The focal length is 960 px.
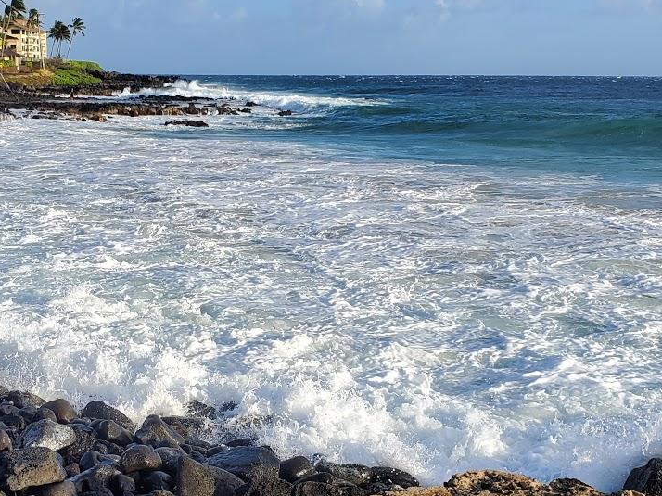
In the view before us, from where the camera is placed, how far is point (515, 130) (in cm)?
3852

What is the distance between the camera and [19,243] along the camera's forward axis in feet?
36.1

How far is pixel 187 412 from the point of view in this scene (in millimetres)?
6531

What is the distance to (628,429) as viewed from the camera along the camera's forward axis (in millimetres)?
6016

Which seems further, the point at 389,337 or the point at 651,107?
the point at 651,107

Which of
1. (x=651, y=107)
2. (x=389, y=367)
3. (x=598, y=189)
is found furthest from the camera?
(x=651, y=107)

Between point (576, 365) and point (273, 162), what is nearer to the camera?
point (576, 365)

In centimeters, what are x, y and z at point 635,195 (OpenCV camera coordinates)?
(519, -89, 1750)

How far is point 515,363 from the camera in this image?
7111 mm

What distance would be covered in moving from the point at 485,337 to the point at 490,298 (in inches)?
47.6

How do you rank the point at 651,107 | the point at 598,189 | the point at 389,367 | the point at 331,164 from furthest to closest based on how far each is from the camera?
the point at 651,107
the point at 331,164
the point at 598,189
the point at 389,367

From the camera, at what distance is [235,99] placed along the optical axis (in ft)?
222

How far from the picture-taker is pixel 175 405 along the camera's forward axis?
21.6 ft

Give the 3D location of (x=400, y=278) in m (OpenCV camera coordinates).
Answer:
(0.67, 0.31, 9.71)

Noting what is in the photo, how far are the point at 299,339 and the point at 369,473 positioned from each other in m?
2.12

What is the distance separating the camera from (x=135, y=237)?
456 inches

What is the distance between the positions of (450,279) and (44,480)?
212 inches

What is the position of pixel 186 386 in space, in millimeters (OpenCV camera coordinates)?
(-1030, 988, 6755)

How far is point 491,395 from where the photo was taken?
650cm

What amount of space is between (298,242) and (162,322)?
156 inches

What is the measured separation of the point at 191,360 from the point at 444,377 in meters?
1.85

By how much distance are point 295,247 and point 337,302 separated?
110 inches

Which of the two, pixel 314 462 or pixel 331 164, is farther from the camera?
pixel 331 164
